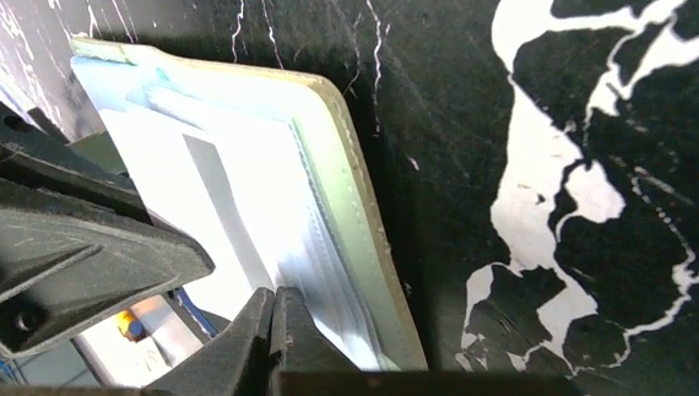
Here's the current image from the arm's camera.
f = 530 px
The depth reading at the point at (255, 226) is 5.2 inches.
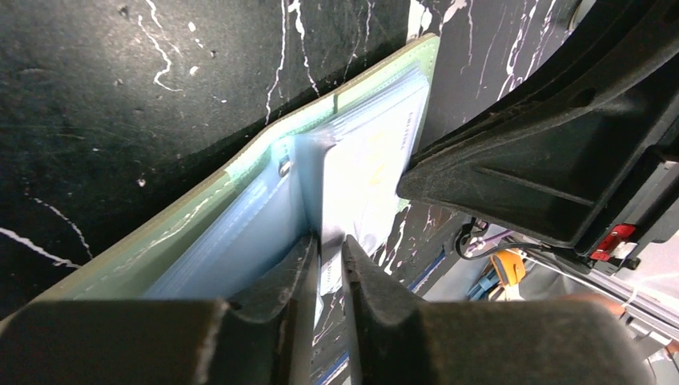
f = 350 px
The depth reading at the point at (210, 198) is 3.7 inches.
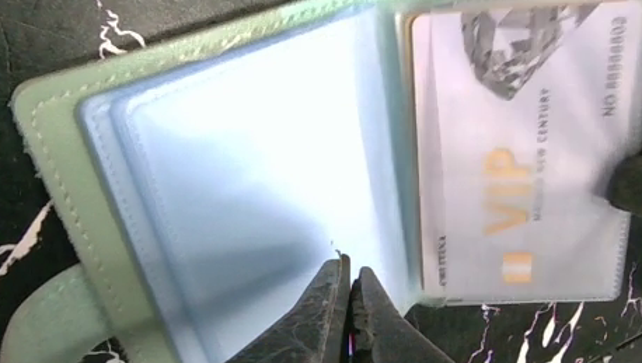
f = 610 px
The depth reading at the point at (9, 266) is 5.1 inches.
